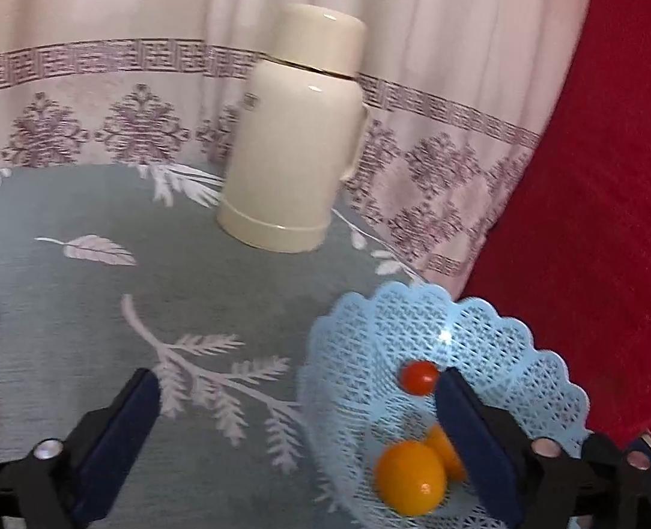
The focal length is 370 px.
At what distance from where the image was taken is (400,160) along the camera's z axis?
759 mm

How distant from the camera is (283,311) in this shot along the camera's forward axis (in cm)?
29.8

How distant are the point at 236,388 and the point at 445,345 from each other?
0.17m

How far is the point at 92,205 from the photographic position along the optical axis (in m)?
0.34

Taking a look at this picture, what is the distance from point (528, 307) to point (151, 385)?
1.07 m

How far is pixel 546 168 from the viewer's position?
93.6cm

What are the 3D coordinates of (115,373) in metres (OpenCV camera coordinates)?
(-0.132, 0.069, 0.199)

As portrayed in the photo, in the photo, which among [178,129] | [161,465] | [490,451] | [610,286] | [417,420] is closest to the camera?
[490,451]

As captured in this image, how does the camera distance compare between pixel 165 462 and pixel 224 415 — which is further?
pixel 224 415

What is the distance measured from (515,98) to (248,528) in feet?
3.21

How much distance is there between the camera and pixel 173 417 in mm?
190

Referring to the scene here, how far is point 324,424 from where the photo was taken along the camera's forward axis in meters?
0.18

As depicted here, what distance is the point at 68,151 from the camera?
43.6 cm

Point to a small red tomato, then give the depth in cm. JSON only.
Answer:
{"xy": [419, 377], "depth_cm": 24.8}

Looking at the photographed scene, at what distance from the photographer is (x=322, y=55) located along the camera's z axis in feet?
0.97

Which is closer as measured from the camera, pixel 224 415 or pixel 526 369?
pixel 224 415

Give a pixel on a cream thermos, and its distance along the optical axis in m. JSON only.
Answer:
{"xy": [298, 131], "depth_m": 0.321}

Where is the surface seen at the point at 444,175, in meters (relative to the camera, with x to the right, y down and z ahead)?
(0.259, -0.193, 0.760)

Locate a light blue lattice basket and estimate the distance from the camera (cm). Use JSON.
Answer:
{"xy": [508, 359], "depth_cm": 26.9}

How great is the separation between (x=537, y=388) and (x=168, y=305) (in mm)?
296
